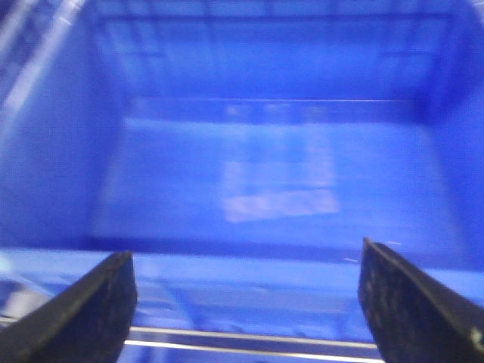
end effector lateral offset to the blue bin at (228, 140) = 2 centimetres left
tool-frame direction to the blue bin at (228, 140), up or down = down
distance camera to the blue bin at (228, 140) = 49 centimetres
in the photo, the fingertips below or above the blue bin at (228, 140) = below
